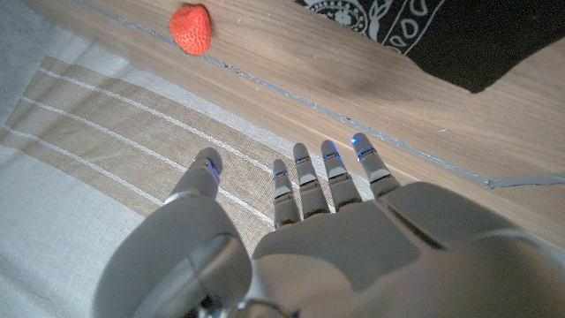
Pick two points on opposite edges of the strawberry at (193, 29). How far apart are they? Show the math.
Actual size ≈ 4.7 cm
Endpoints: (169, 29), (211, 29)
Size in the image = 211 - 169 = 42 px
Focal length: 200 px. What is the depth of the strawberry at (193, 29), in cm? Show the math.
Distance = focal length × actual size / size in the image = 200 × 4.7 / 42 = 22.4 cm
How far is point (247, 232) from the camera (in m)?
0.536
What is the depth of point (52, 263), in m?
0.590
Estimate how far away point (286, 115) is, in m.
0.377
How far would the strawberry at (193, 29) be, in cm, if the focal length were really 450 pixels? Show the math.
Distance = focal length × actual size / size in the image = 450 × 4.7 / 42 = 50.4 cm
